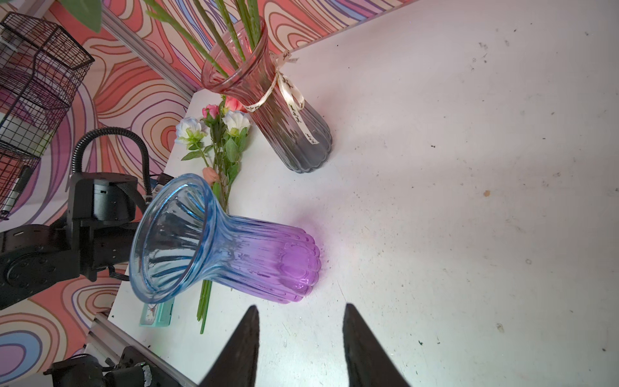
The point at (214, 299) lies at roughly 41 centimeters from the camera.
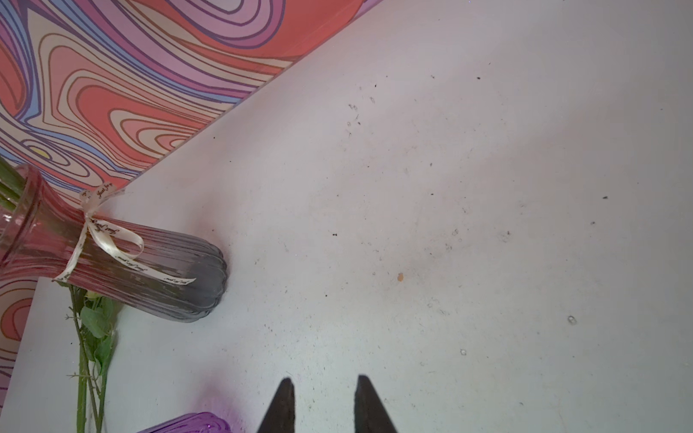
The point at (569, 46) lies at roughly 30 centimeters from the camera.
